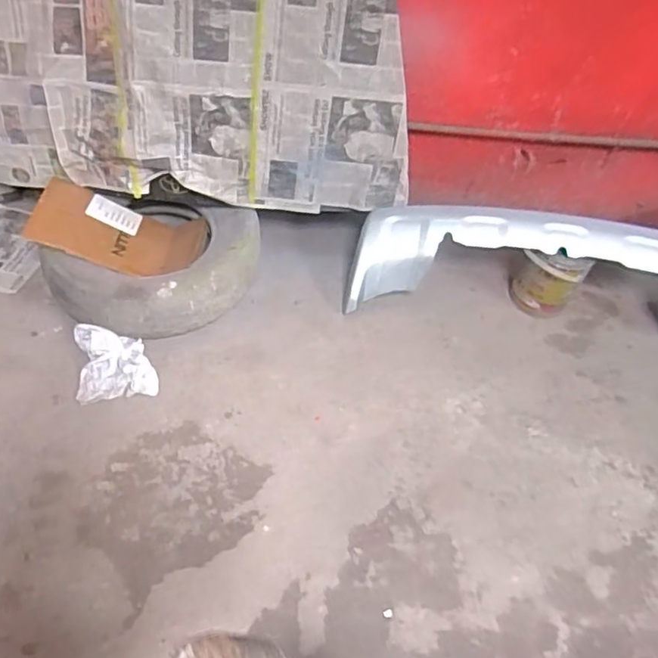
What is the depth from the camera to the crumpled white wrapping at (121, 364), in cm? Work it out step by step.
Edge pixels: (79, 376), (158, 377)
True size parallel to the image plane ~ 20.6 cm
Size in pixels = sqrt((158 - 79)**2 + (377 - 376)**2) = 79 px
Focal length ~ 590 px
Depth = focal length * true size / size in pixels = 590 * 20.6 / 79 = 153.8 cm
